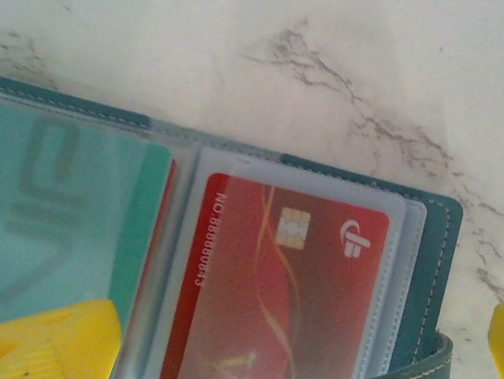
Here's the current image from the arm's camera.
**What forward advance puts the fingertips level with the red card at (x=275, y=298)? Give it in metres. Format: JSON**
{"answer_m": 0.013}

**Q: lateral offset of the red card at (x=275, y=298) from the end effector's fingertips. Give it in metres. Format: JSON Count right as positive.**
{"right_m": -0.008}

